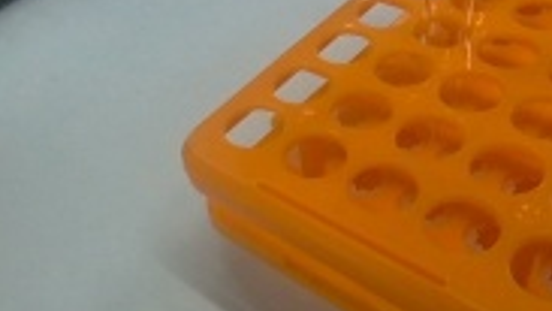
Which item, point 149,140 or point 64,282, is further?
point 149,140

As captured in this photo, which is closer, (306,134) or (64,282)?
(306,134)

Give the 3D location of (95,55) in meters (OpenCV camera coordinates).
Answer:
(-0.090, -0.050, 0.324)

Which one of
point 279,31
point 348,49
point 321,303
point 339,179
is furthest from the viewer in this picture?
point 279,31

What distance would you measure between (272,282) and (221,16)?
166 millimetres

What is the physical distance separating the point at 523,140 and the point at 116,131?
0.169 meters

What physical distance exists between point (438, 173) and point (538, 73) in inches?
1.95

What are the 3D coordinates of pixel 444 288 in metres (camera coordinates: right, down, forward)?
(0.037, 0.030, 0.147)

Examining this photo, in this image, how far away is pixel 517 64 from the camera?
201mm

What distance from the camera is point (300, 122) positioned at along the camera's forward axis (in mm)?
192

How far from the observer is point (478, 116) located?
0.184 metres

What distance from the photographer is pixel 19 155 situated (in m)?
0.277

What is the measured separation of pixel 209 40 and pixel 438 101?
157mm

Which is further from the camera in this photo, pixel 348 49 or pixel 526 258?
pixel 348 49

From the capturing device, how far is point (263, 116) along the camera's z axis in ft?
0.676

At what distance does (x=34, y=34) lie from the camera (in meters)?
0.346

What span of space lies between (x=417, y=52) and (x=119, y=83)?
152mm

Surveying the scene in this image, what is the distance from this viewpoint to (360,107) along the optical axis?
0.199 m

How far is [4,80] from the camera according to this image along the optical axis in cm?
32.1

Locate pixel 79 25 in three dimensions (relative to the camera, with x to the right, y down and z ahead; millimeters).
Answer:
(-105, -69, 347)

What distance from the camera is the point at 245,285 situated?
0.698ft

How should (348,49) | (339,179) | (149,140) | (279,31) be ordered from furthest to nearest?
(279,31)
(149,140)
(348,49)
(339,179)

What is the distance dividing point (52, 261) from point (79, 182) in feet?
0.128
